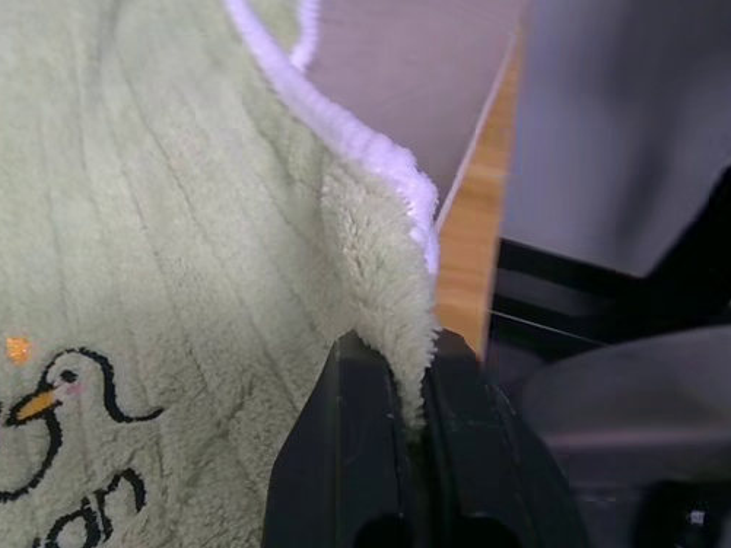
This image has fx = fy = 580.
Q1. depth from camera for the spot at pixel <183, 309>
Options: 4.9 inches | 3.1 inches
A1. 4.9 inches

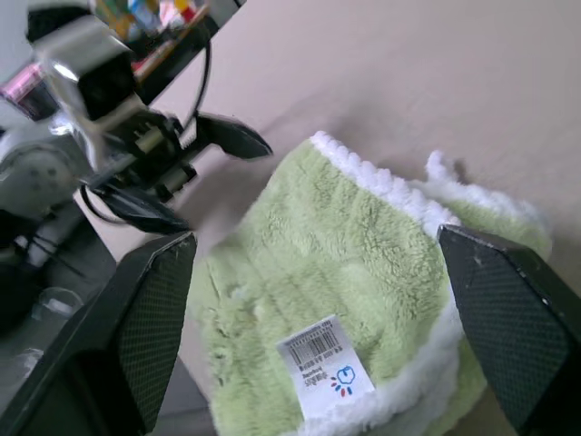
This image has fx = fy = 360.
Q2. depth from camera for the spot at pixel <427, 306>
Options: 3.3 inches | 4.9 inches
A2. 4.9 inches

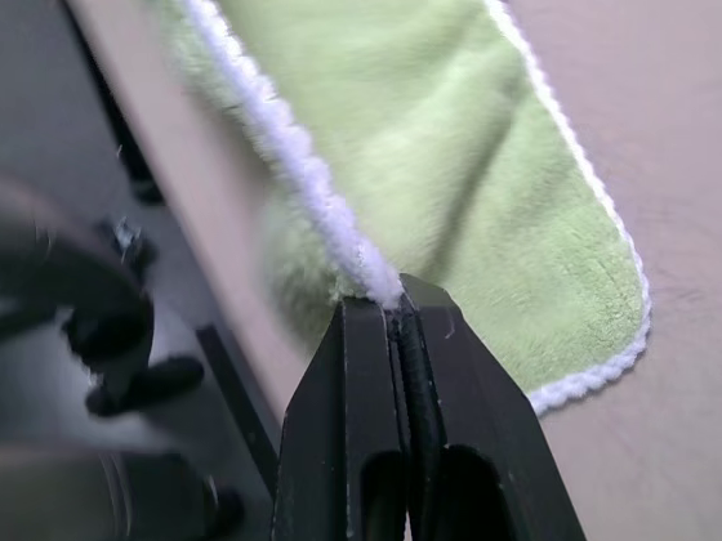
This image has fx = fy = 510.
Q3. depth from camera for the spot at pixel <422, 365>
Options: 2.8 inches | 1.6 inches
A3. 2.8 inches

